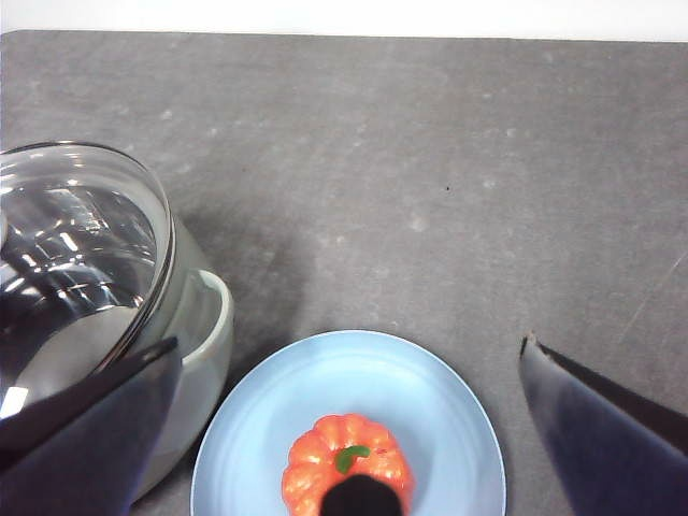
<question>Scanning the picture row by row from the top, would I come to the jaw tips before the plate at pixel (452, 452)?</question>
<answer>yes</answer>
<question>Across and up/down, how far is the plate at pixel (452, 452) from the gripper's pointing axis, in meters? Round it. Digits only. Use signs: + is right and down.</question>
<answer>(+0.07, +0.17)</answer>
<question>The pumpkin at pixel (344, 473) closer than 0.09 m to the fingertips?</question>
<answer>no</answer>
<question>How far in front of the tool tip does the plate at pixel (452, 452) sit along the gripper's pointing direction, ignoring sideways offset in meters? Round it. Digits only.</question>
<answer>0.14</answer>
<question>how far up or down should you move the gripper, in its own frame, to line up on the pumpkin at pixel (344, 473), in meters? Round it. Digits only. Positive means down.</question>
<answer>+0.14</answer>
